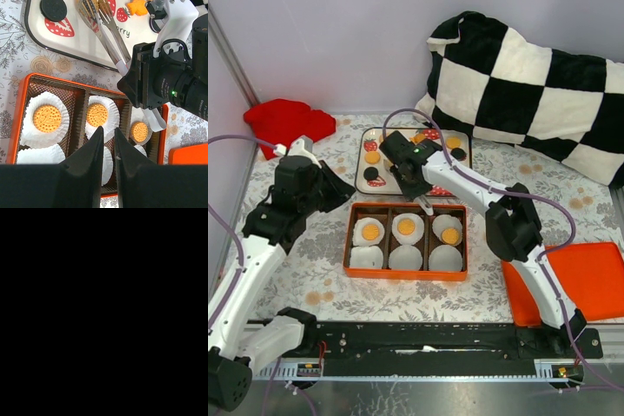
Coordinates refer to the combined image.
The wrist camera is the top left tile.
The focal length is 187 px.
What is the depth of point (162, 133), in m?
0.438
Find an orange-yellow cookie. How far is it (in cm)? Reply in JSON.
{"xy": [46, 118], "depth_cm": 32.4}
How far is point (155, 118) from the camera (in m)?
0.316
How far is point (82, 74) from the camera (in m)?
0.381
